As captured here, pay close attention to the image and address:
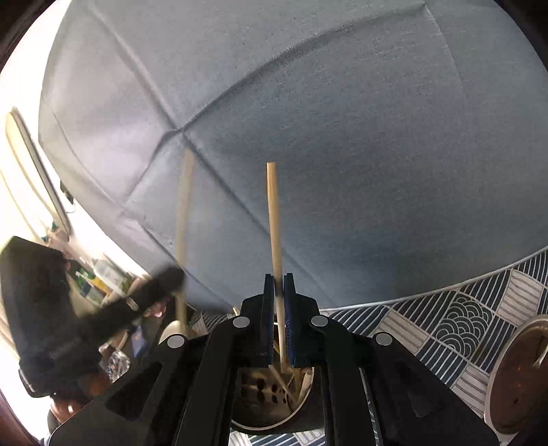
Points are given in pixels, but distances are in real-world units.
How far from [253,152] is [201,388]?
149 mm

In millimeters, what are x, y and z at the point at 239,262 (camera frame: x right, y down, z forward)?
(-44, 42, 265)

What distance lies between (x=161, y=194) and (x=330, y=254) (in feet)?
0.644

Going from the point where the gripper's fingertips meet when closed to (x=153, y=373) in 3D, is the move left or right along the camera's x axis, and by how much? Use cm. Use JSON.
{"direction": "left", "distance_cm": 4.4}

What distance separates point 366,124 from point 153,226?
28.3cm

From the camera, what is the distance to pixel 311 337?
78 millimetres

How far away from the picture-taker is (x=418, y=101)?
0.296ft

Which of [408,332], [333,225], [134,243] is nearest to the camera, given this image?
[333,225]

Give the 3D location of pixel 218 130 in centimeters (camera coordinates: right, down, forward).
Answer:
(-4.2, -7.5, 14.4)

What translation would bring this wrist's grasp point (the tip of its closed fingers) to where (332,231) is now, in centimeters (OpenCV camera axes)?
(5.3, -3.5, 5.9)

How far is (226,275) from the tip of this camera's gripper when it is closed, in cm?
19.0

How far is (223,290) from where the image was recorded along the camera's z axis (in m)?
0.347

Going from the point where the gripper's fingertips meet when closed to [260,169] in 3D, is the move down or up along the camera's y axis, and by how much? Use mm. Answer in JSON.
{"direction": "up", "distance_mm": 83}

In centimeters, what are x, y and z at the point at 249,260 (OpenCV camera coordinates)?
(-2.9, 3.9, 25.6)

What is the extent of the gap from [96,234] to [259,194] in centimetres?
49.0

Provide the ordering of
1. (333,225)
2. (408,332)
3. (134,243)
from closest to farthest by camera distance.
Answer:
1. (333,225)
2. (408,332)
3. (134,243)

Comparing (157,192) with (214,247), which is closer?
(157,192)

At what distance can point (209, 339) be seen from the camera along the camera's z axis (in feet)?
0.225

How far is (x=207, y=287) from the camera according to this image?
362 millimetres

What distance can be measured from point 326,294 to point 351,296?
0.036 meters

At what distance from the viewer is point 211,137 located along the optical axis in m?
0.149

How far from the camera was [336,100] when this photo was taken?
0.109m

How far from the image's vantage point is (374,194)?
5.88 inches

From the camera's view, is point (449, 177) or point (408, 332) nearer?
point (449, 177)

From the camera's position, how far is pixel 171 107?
13.6cm

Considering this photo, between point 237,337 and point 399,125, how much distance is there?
149mm

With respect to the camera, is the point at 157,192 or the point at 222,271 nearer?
the point at 157,192
